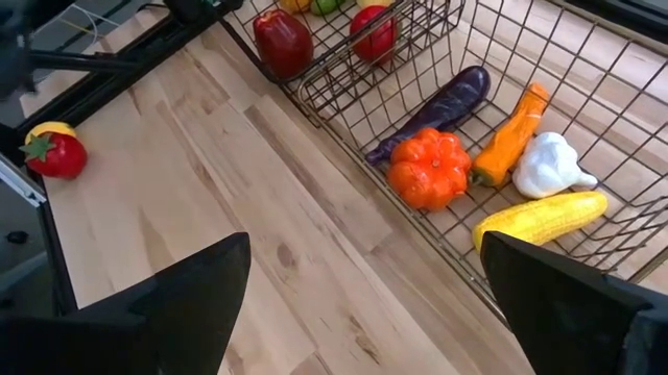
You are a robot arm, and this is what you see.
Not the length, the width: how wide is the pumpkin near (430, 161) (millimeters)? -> 77 millimeters
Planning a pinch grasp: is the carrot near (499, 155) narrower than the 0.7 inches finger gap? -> nope
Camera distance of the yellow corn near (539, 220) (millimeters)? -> 297 millimeters
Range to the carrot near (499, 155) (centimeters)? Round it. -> 33 centimeters
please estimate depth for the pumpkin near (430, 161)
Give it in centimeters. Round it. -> 32 centimeters
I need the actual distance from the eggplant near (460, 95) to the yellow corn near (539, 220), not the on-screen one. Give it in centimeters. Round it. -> 16 centimeters
